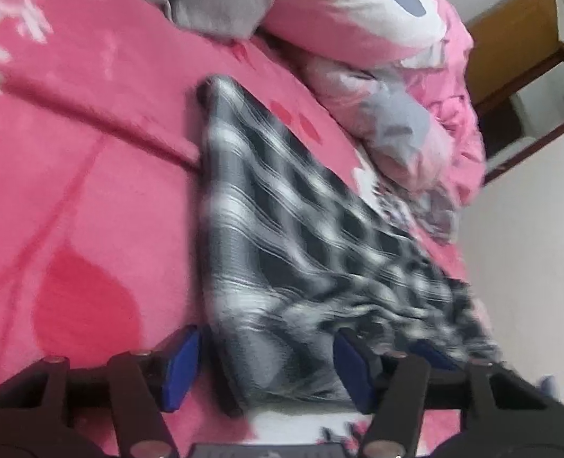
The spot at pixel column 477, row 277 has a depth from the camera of 1.79 m.
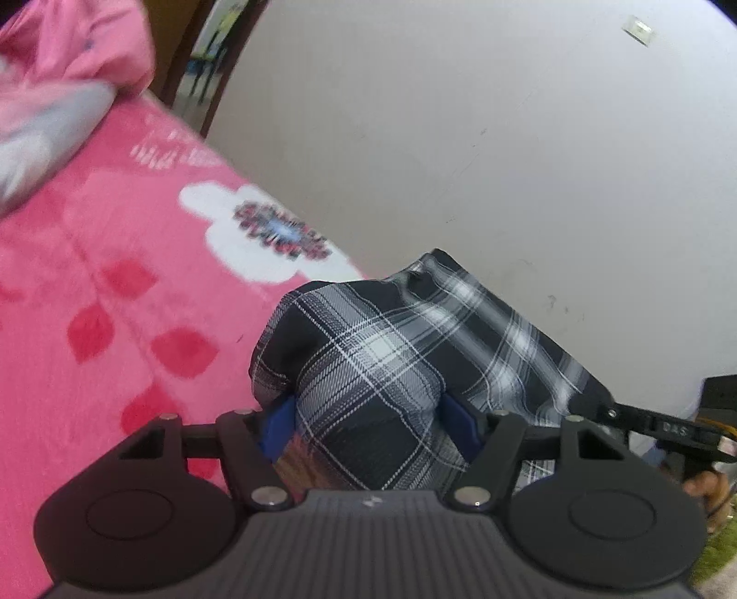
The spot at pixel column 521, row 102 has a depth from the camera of 0.78 m.
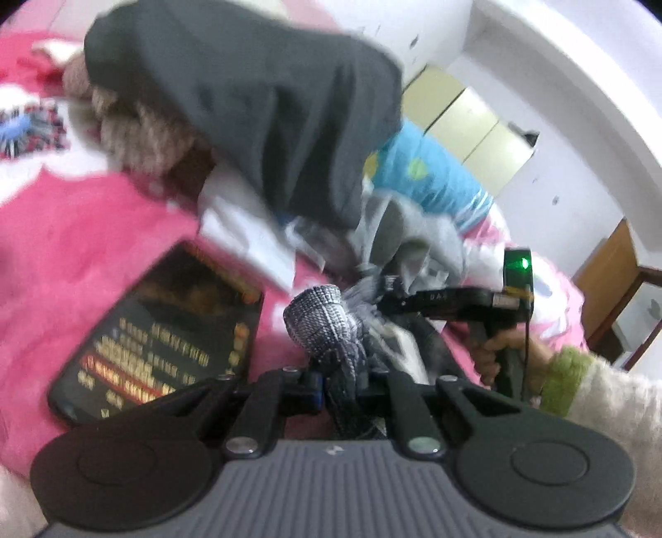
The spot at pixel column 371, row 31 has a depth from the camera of 1.24 m.
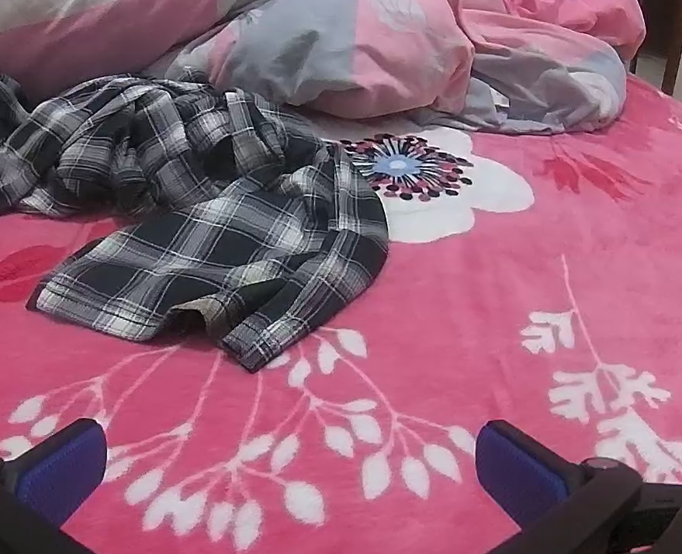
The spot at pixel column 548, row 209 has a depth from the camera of 0.44 m.
